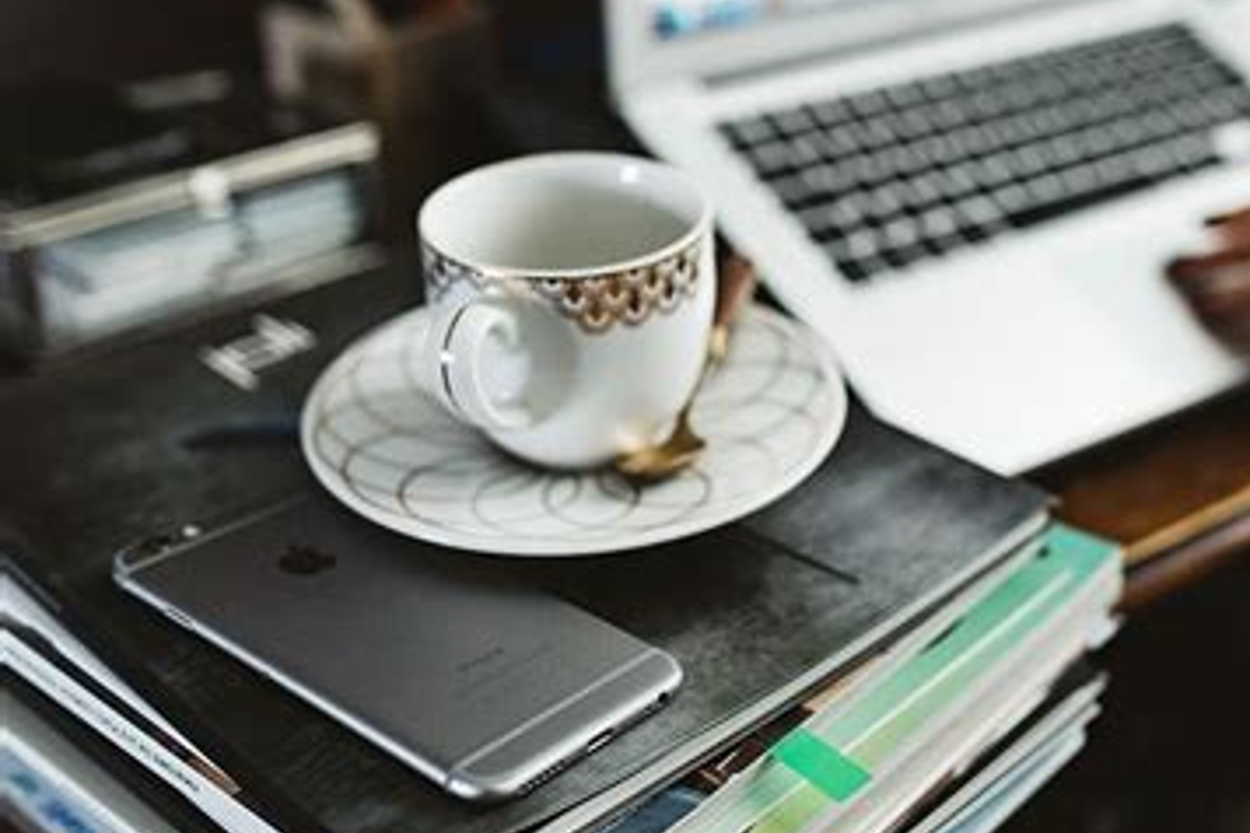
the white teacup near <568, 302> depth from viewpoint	756 mm
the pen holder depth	1057 mm
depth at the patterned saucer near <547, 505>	785 mm
